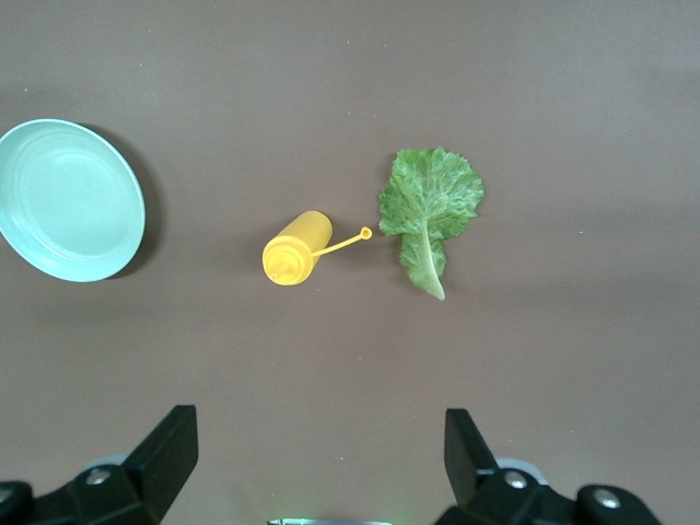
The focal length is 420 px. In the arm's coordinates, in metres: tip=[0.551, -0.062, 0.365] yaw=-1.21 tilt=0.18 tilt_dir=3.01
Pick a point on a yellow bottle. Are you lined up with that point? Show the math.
Yellow bottle: at (290, 256)
Where the gripper would land: (366, 231)
Gap right in the picture ~ -0.060 m
Gap up in the picture ~ 0.008 m, ignoring height (the point only appears below the landing spot because of the viewpoint)
Picture right, in the arm's axes = (cos(yaw), sin(yaw)) = (cos(-1.21), sin(-1.21)) = (0.353, -0.936)
Picture up, in the arm's axes = (-sin(yaw), cos(yaw)) = (0.936, 0.353)
Move = gap right * picture right + gap up * picture up = -0.060 * (0.353, -0.936) + 0.008 * (0.936, 0.353) = (-0.014, 0.059) m
Target = tip + move = (0.551, -0.062) + (-0.014, 0.059) = (0.537, -0.003) m
Distance to move = sqrt((-0.014)**2 + 0.059**2) = 0.061 m
Lined up (within 0.02 m)? 0.061 >= 0.02, so no
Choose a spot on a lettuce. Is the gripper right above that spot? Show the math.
Lettuce: at (431, 196)
Where the gripper would land: (366, 231)
Gap right in the picture ~ 0.074 m
Gap up in the picture ~ 0.045 m
Picture right, in the arm's axes = (cos(yaw), sin(yaw)) = (cos(-1.21), sin(-1.21)) = (0.353, -0.936)
Picture up, in the arm's axes = (-sin(yaw), cos(yaw)) = (0.936, 0.353)
Move = gap right * picture right + gap up * picture up = 0.074 * (0.353, -0.936) + 0.045 * (0.936, 0.353) = (0.068, -0.053) m
Target = tip + move = (0.551, -0.062) + (0.068, -0.053) = (0.619, -0.115) m
Distance to move = sqrt(0.068**2 + (-0.053)**2) = 0.086 m
Lined up (within 0.02 m)? 0.086 >= 0.02, so no
